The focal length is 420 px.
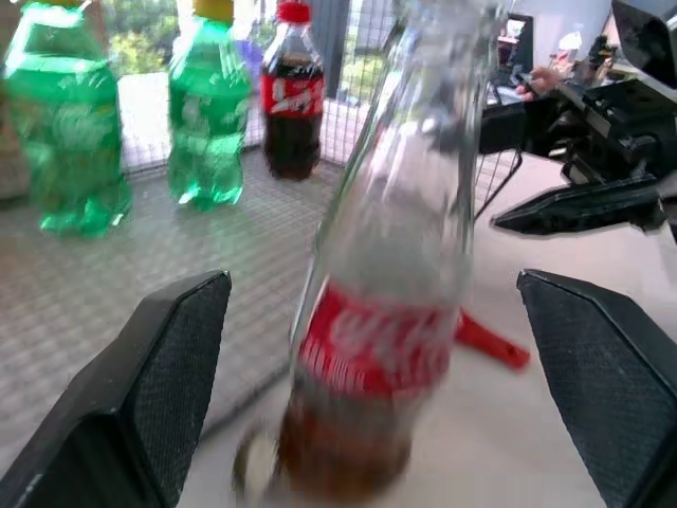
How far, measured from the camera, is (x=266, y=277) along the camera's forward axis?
0.923 ft

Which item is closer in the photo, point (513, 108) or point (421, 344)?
point (421, 344)

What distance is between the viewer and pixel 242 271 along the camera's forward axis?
0.934 feet

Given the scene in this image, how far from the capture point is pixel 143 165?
1.293 feet

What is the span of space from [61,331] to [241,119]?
0.192 m

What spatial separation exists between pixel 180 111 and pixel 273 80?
0.345 ft

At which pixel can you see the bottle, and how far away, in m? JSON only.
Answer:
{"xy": [392, 307], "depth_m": 0.118}

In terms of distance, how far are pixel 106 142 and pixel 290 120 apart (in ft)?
0.556

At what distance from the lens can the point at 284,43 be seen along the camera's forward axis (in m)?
0.369

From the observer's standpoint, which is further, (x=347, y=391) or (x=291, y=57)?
(x=291, y=57)

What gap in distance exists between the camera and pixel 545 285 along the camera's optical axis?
0.297 feet

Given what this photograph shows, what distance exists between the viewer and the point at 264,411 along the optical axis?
0.624 feet

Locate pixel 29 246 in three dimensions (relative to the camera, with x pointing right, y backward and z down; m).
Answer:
(-0.208, -0.277, -0.006)

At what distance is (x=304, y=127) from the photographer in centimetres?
39.6

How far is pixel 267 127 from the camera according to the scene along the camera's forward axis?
39.7cm

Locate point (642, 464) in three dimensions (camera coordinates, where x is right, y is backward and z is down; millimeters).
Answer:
(45, -61, 31)

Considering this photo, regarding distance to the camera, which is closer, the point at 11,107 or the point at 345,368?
the point at 345,368

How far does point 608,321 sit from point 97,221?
0.317 meters
